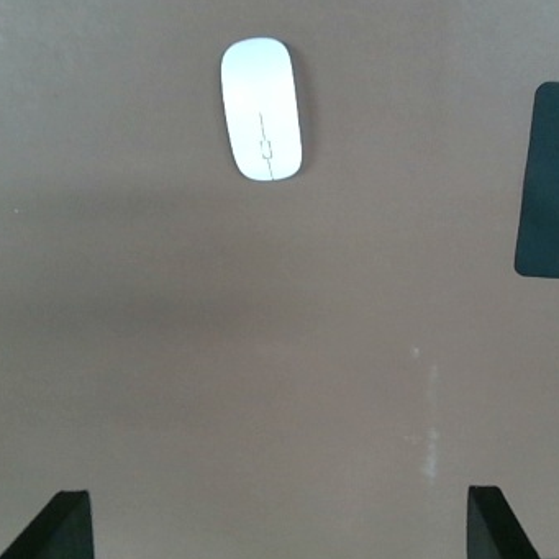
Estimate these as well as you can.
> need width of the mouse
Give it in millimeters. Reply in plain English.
About 60 mm across.
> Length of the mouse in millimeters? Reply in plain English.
I'd guess 115 mm.
